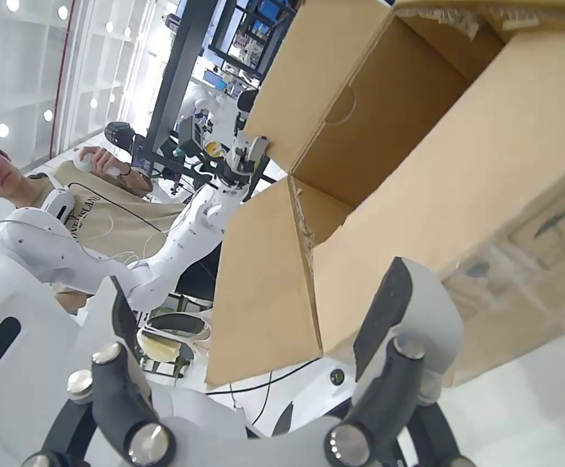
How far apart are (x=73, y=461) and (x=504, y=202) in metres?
0.20

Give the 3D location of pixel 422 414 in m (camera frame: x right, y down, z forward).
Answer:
(0.041, 0.054, 0.078)

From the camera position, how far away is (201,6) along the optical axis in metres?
0.72

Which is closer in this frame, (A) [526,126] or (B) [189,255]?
(A) [526,126]

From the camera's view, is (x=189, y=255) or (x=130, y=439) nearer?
(x=130, y=439)

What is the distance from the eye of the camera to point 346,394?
0.71 metres

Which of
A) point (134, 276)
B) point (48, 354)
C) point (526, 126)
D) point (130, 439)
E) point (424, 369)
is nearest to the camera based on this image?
point (130, 439)

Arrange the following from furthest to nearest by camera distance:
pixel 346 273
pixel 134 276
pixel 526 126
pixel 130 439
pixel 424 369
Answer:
pixel 134 276, pixel 346 273, pixel 526 126, pixel 424 369, pixel 130 439

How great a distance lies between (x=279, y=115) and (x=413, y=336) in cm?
41.0

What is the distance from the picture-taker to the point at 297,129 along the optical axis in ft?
1.36

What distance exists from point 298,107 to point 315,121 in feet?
0.12

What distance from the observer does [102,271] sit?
0.54 m

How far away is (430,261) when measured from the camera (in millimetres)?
158

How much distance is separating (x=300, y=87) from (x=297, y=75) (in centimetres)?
1.8

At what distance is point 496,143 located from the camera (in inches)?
6.08

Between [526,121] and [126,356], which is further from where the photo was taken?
[526,121]

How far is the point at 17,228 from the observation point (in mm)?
399

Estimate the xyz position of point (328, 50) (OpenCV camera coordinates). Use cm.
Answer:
(5.9, -24.0, 37.0)

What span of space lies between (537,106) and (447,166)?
0.170ft

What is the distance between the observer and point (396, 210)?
0.20m

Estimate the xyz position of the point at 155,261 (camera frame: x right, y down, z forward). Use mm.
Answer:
(-323, 80, 646)

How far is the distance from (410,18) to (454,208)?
0.28 m

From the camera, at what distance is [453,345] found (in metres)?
0.08
